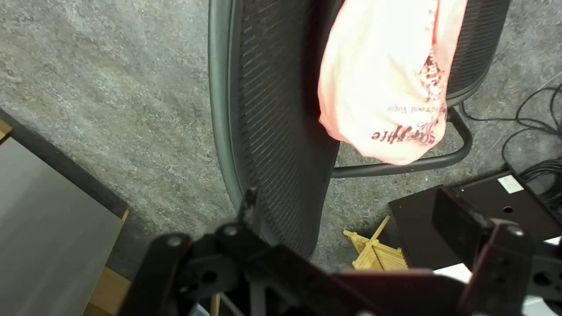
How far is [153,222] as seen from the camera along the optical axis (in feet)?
6.115

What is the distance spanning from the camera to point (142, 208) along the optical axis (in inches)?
70.36

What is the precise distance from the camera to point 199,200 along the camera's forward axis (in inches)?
70.01

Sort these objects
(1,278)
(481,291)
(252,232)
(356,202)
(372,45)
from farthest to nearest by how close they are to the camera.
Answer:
(356,202)
(1,278)
(372,45)
(252,232)
(481,291)

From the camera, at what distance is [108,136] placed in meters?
1.492

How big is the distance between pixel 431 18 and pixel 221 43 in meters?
0.237

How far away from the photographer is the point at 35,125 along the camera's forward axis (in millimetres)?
1432

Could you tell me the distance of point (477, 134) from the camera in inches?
63.60

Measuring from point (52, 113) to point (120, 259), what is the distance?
1.063 m

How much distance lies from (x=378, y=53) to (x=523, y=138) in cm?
170.1

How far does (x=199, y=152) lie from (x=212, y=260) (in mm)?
1510

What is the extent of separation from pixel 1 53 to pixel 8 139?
13.50 inches

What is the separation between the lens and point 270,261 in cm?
9.2

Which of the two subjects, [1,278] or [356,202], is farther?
[356,202]

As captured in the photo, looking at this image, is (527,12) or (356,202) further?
(356,202)

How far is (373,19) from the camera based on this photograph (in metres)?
0.351

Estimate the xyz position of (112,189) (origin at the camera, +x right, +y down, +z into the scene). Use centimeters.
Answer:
(-89.0, 16.2, 168.6)

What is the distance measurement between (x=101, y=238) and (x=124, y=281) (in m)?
0.613

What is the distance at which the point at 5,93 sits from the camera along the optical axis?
1.332 m

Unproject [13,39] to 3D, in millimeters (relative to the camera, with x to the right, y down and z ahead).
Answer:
(-1006, -447, 1208)

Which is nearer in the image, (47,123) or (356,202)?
(47,123)

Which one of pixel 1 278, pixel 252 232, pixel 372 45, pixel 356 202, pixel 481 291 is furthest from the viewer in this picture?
pixel 356 202

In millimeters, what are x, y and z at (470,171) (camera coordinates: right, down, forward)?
(1037, 71, 1772)
